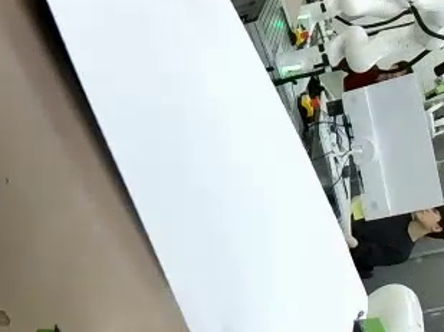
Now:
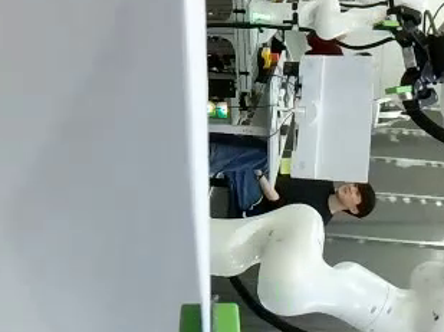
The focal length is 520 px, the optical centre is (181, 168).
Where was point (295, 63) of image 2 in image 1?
[337, 102]
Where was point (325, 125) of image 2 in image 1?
[386, 158]
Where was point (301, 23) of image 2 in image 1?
[332, 63]
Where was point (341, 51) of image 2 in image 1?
[380, 77]
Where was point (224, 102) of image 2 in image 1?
hidden
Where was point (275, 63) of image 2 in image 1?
[317, 109]
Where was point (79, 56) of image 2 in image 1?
out of view
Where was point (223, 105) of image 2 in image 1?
hidden
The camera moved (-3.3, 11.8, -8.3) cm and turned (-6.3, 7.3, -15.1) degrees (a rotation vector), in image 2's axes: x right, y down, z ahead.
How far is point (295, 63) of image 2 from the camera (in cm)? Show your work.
Same point in image 1: (337, 102)
Lens distortion: too large to triangulate
Depth by eye ≈ 259.0 cm
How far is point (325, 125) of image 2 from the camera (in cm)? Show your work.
Same point in image 1: (386, 158)
Lens distortion: too large to triangulate
Depth by eye ≈ 242.1 cm
